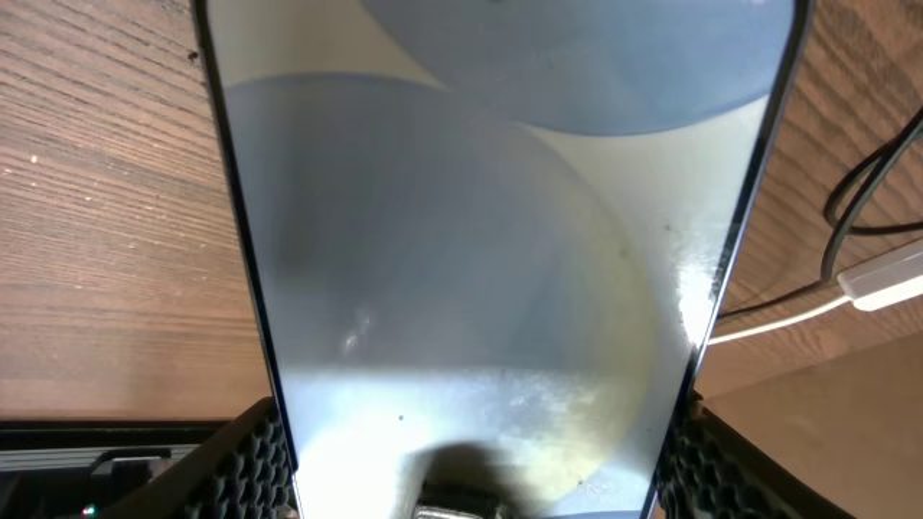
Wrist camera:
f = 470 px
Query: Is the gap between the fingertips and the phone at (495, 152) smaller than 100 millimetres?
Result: yes
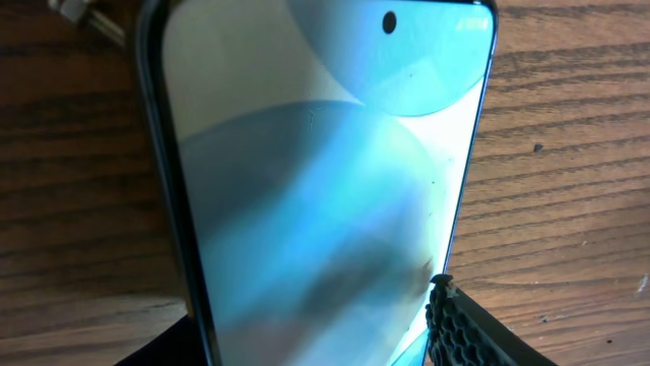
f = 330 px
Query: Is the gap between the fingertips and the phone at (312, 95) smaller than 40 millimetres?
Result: no
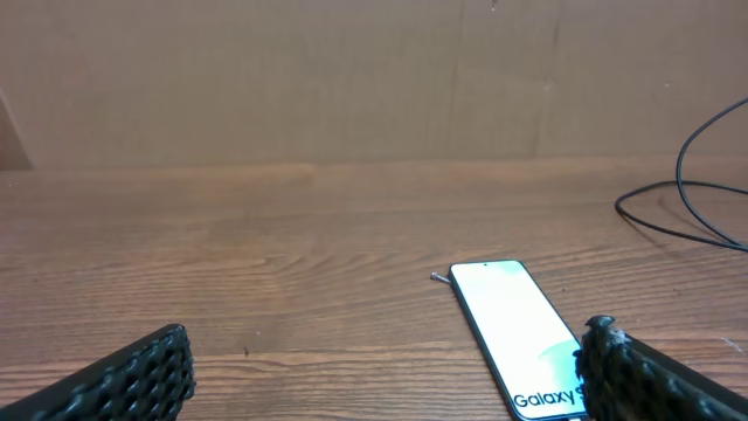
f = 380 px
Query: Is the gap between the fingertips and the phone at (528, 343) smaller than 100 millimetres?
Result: no
